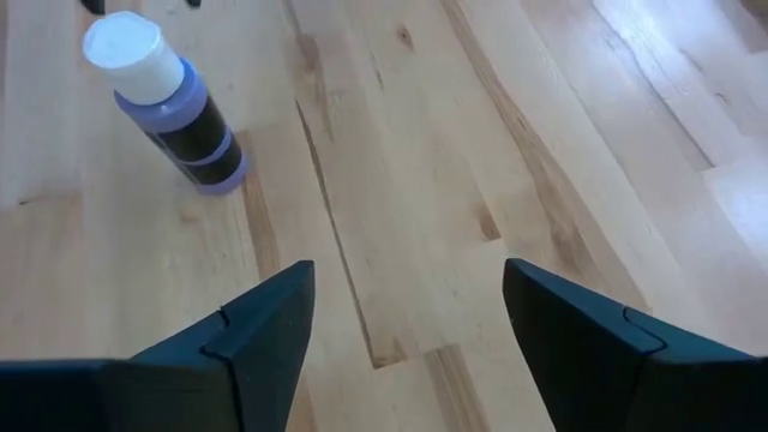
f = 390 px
What lateral correction lines the TCP up with the small bottle? Measure in cm. A rough figure will do.
9cm to the left
In the wrist cam, what up/down offset separates the end effector's pointing axis from the small bottle? Measure in cm. A rough figure will do.
5cm up
How much further along its pointing direction must the tool tip go to reach the level of the small bottle? Measure in cm. A rough figure will do.
6cm
